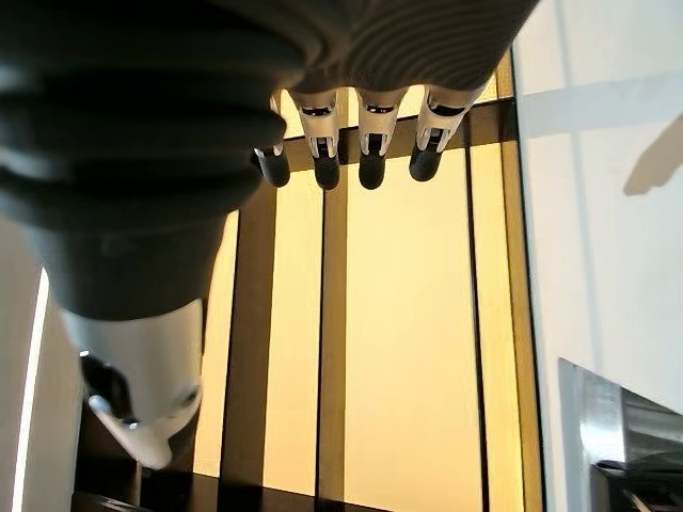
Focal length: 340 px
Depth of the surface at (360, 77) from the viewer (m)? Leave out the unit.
0.084
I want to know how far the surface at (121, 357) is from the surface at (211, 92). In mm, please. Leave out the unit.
53
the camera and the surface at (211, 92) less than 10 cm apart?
yes
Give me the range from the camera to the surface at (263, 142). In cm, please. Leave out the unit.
6.3
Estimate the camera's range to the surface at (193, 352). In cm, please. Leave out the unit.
7.6
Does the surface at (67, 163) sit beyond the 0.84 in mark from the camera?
yes
